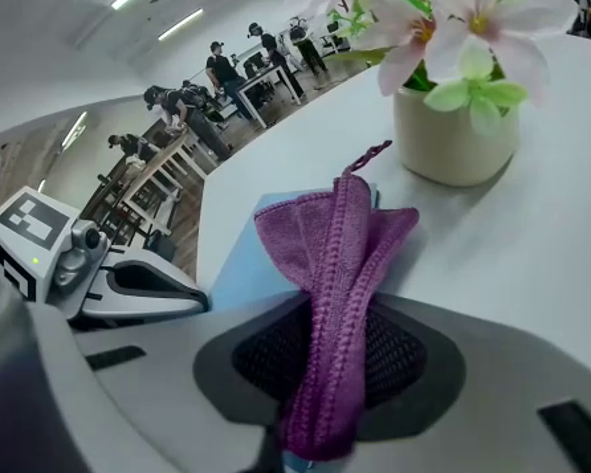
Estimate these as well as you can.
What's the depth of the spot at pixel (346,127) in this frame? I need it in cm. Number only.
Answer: 26.5
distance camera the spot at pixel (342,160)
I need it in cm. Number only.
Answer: 22.6
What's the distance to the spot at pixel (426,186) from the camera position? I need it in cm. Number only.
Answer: 14.8
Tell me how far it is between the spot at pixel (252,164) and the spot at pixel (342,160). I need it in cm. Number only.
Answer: 19.5
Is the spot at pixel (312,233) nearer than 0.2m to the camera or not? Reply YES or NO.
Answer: YES
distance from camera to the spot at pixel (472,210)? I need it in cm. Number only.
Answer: 11.5
